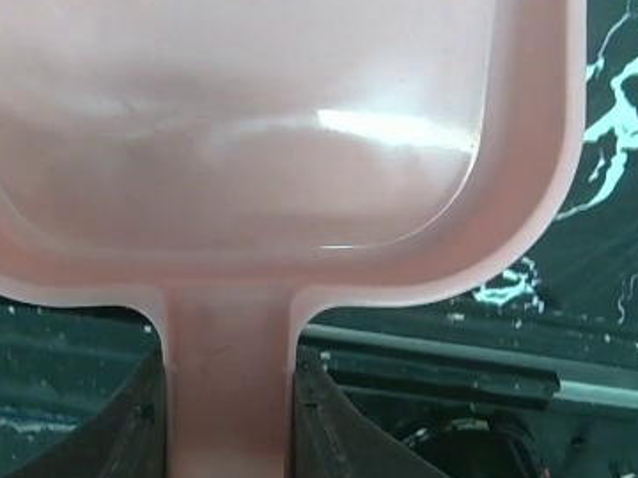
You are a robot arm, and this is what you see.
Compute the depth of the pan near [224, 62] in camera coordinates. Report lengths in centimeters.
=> Close to 16.2 cm.
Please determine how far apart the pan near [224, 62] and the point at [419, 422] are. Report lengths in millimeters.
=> It comes to 194 mm.
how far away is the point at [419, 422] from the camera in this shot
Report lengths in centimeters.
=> 30.1 cm from the camera.
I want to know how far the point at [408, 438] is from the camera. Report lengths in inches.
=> Estimated at 11.8 in.
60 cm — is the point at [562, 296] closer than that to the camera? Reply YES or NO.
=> YES
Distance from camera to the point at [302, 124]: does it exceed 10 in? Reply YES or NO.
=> NO
